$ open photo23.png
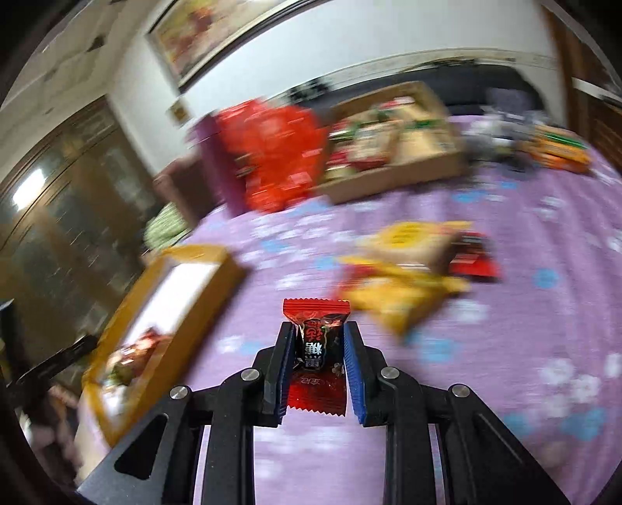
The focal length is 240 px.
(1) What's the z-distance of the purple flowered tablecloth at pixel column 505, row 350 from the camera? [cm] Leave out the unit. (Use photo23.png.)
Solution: 12.2
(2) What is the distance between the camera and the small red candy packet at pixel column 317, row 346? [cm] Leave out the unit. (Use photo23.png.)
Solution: 11.0
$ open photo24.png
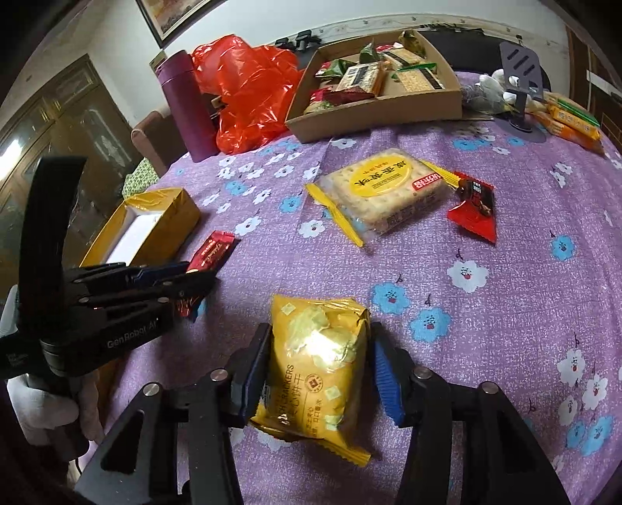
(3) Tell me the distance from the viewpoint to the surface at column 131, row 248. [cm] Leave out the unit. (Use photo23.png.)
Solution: 240.4
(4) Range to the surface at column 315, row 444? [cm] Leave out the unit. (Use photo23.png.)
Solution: 13.3
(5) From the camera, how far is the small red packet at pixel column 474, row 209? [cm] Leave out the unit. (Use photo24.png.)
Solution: 12.9
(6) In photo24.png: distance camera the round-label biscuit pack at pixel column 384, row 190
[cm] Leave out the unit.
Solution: 15.5
